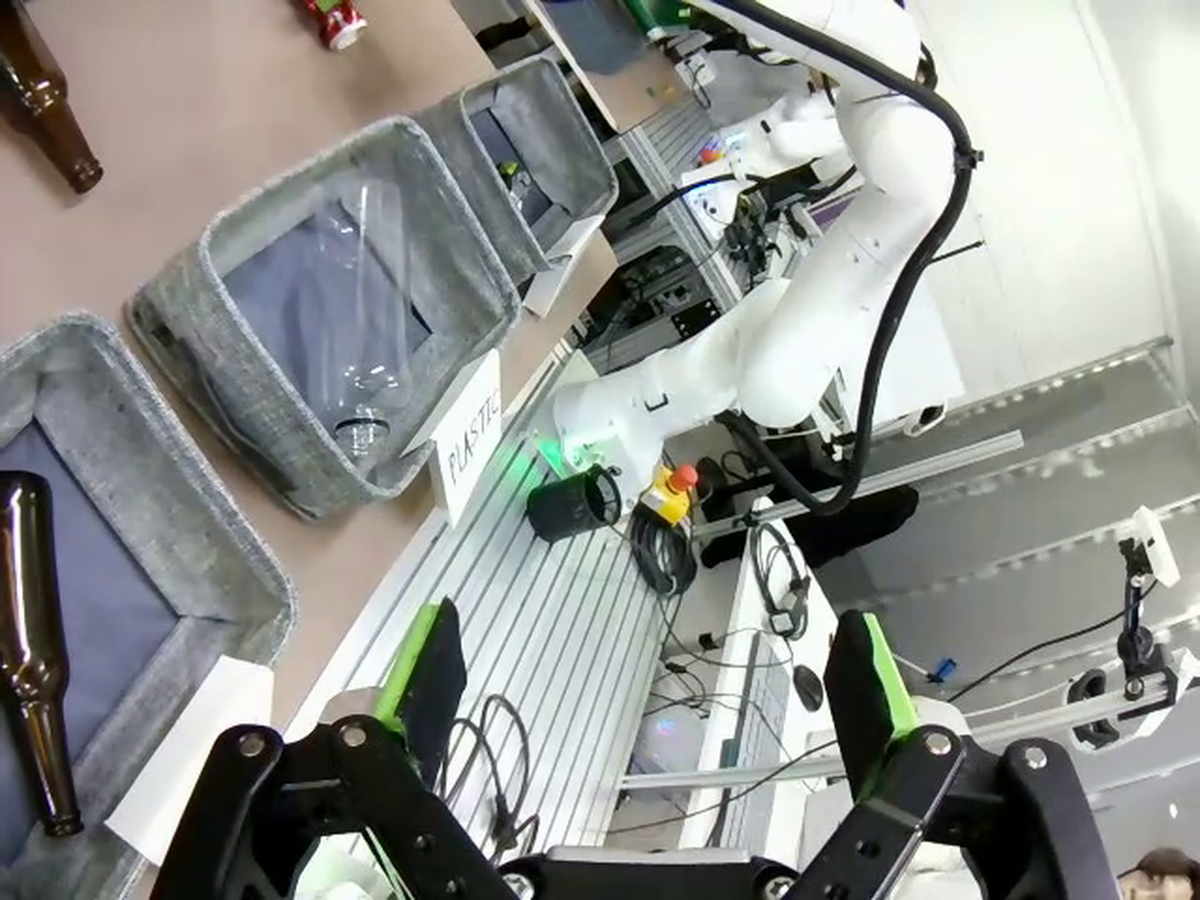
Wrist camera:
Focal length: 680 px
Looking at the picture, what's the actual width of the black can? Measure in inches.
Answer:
I'd put it at 2.9 inches.
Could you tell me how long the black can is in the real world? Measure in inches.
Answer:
Best guess, 4.9 inches.
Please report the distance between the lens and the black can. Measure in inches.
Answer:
The black can sits about 35.4 inches away.
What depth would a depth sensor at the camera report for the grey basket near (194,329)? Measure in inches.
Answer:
The depth is 14.4 inches.
